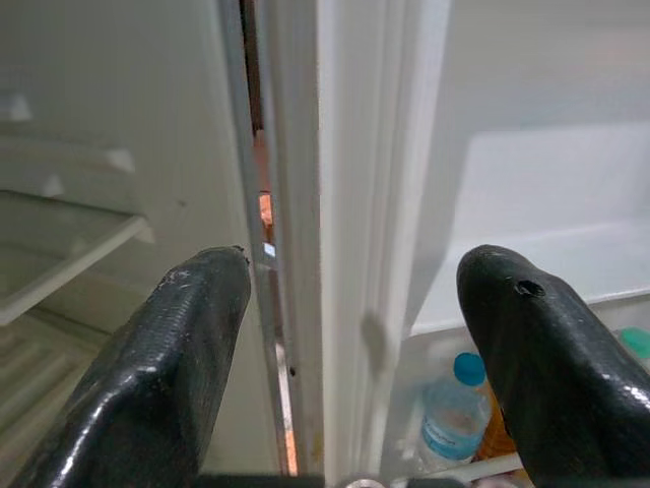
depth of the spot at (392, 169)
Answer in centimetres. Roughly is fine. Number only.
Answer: 19
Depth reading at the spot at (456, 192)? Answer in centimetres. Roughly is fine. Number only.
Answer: 29
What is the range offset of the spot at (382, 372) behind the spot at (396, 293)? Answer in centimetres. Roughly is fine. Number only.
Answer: 4
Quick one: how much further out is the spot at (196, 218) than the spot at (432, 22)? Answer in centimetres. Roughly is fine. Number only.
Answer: 16
